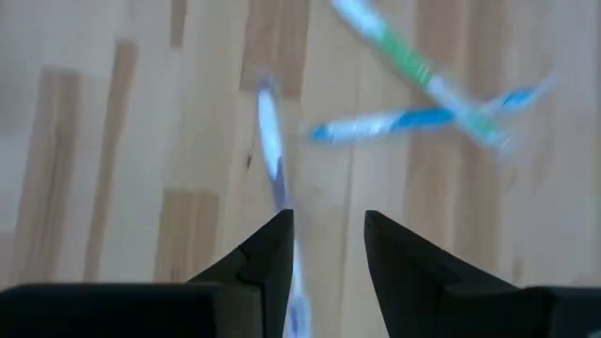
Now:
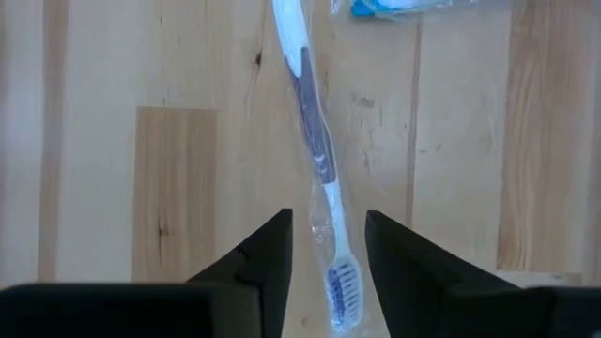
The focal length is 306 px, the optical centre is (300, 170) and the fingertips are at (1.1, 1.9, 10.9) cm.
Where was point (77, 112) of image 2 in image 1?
[120, 189]
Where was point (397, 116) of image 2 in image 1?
[338, 200]
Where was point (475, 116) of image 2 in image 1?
[387, 201]
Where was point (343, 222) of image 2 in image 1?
[299, 271]
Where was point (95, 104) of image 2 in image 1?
[134, 184]
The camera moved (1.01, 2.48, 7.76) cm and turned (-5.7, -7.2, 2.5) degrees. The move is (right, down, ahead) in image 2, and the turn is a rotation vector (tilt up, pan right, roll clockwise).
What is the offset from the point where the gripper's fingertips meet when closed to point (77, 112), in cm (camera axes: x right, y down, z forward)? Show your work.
In image 1: (120, 189)
Lens distortion: small
Corrected for the turn = (120, 189) rotated by (5.7, 7.2, -2.5) degrees = (169, 165)
Parallax in x = 169 - 77 = 92 px
Pixels from centre = 169 - 300 = -131 px
Depth = (focal length * move right - pixels from centre * move ahead) / parallax = (306 * 1.01 - (-131) * 7.76) / 92 = (309.06 - (-1016.56)) / 92 = 1325.62 / 92 = 14.4 cm
Right of the camera = (x - centre x) * depth / focal length = (77 - 300) * 14.4 / 306 = -10.5 cm
Down from the camera = (y - centre y) * depth / focal length = (112 - 170) * 14.4 / 306 = -2.7 cm
From the fingertips = (right, down, depth) - fingertips = (-10.5, -2.7, 14.4) - (1.1, 1.9, 10.9) = (-11.6, -4.6, 3.5) cm
Between the fingers? no
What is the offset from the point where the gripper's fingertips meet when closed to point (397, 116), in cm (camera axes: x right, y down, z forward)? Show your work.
In image 1: (338, 200)
Lens distortion: small
Corrected for the turn = (338, 200) rotated by (5.7, 7.2, -2.5) degrees = (378, 167)
Parallax in y = 167 - 116 = 51 px
Pixels from centre = 167 - 170 = -3 px
Depth = (focal length * move down - pixels from centre * move ahead) / parallax = (306 * 2.48 - (-3) * 7.76) / 51 = (758.88 - (-23.28)) / 51 = 782.16 / 51 = 15.3 cm
Right of the camera = (x - centre x) * depth / focal length = (397 - 300) * 15.3 / 306 = 4.9 cm
Down from the camera = (y - centre y) * depth / focal length = (116 - 170) * 15.3 / 306 = -2.7 cm
From the fingertips = (right, down, depth) - fingertips = (4.9, -2.7, 15.3) - (1.1, 1.9, 10.9) = (3.8, -4.6, 4.4) cm
Between the fingers? no
